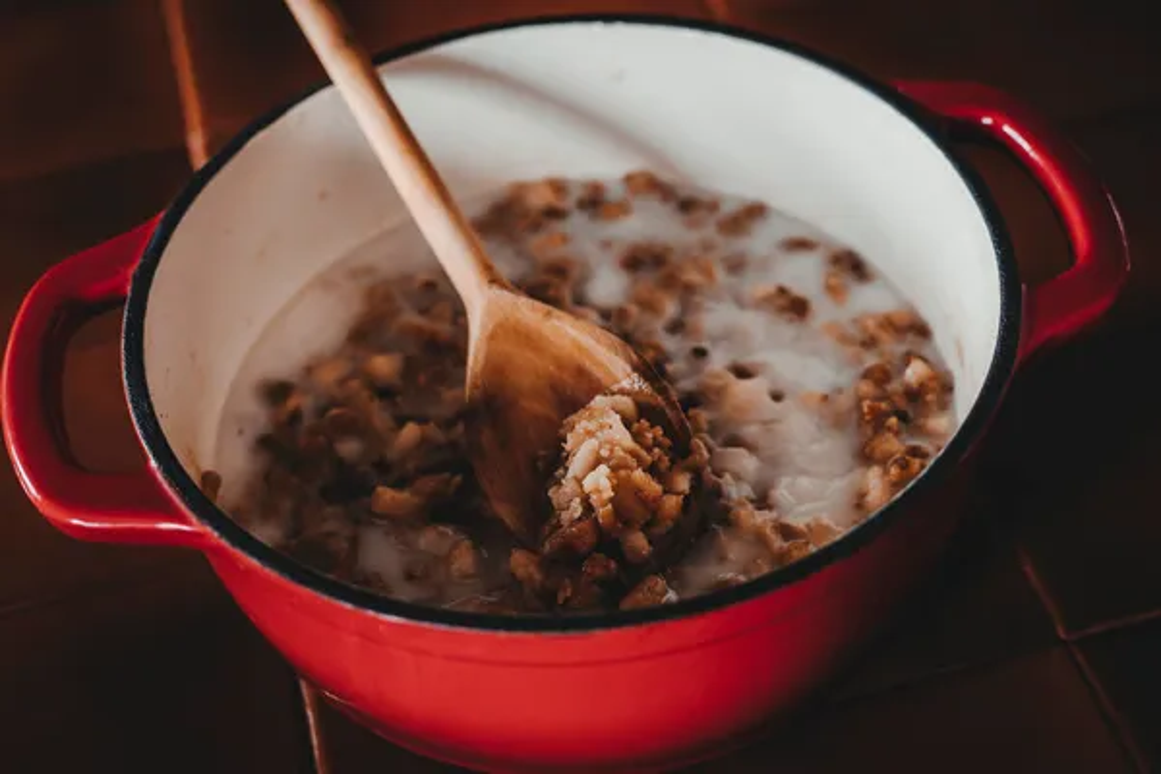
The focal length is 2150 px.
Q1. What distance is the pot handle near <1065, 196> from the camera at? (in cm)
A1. 61.2 centimetres

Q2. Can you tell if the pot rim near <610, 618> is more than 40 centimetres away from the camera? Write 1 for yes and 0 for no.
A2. 1

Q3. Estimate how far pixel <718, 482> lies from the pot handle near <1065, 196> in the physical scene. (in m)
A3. 0.131 metres

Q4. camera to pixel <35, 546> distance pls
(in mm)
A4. 696 millimetres

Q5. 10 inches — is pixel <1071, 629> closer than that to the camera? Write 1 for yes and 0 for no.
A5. 0

